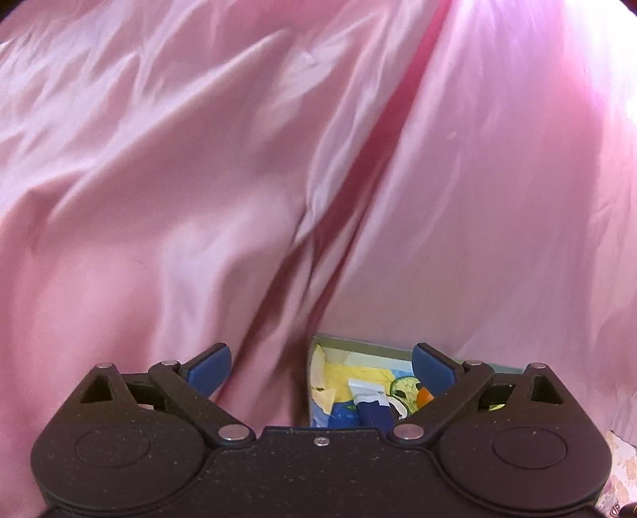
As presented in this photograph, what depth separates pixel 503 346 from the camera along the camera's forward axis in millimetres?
398

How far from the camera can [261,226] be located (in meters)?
0.218

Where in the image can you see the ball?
(425, 395)

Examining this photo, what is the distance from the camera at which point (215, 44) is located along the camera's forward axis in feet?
0.677

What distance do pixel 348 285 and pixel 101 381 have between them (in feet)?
0.811

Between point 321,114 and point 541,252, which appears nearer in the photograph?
point 321,114

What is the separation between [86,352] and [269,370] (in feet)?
0.435

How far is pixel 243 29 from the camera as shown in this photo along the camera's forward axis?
20.8 centimetres

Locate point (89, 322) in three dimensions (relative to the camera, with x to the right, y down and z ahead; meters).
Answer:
(-0.111, 0.022, 0.109)

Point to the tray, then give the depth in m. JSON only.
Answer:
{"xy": [358, 342], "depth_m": 0.336}

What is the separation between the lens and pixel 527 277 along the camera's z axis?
1.186 feet

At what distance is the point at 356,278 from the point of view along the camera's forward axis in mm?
296

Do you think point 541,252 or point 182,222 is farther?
point 541,252

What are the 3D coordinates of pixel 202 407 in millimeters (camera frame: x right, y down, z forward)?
(-31, 35, 68)

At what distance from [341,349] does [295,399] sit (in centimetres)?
10.7

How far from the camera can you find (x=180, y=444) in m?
0.051

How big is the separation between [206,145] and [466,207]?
24.3cm

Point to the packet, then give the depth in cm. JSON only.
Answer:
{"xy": [374, 410], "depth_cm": 26.9}

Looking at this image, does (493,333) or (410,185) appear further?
(493,333)

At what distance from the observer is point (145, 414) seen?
2.31 inches
